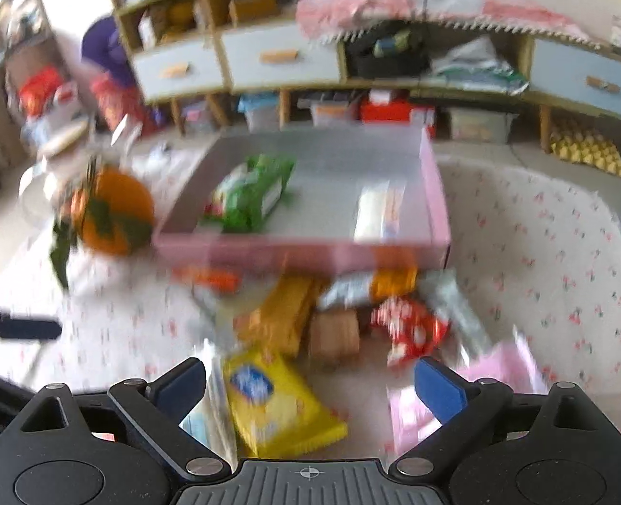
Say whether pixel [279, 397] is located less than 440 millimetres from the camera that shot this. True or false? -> true
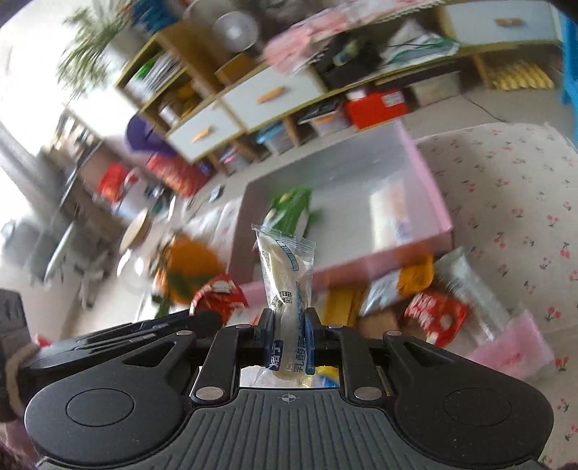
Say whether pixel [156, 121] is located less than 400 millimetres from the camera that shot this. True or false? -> false
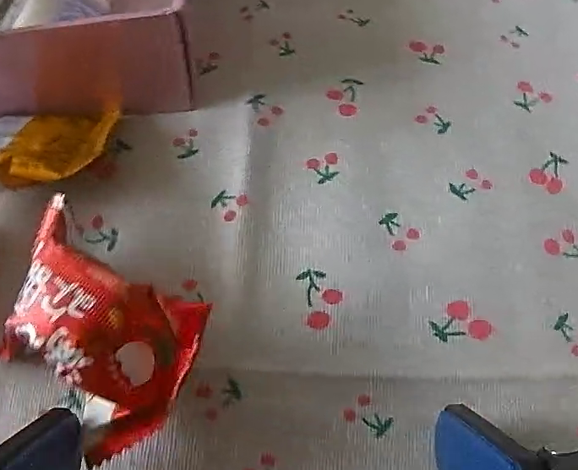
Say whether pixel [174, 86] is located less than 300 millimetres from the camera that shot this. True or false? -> true
